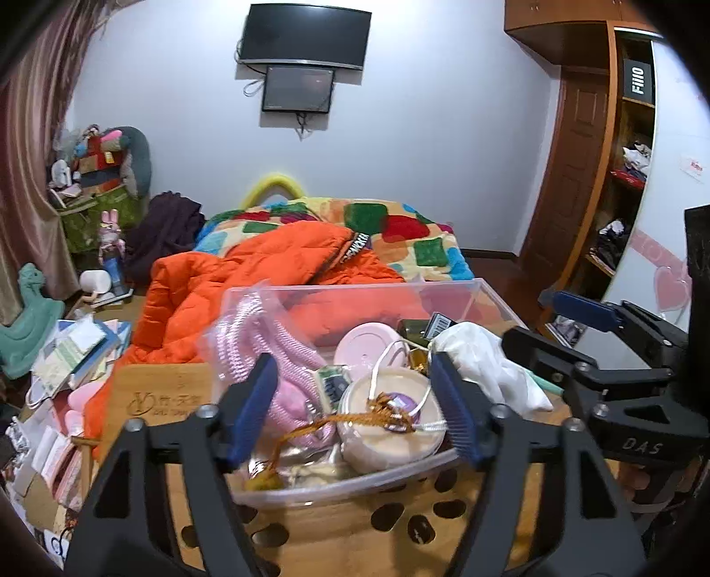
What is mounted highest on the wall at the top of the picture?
It is a black flat-screen TV.
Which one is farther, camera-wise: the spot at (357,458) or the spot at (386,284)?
The spot at (386,284)
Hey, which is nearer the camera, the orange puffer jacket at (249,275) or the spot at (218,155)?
The orange puffer jacket at (249,275)
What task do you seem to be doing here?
You seem to be sorting or picking up small items in a clear plastic bin.
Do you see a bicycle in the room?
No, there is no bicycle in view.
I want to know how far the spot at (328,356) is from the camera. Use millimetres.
256 mm
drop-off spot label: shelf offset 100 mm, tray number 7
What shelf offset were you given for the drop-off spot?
100 mm
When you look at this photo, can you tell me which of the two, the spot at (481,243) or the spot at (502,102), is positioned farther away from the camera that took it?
The spot at (481,243)
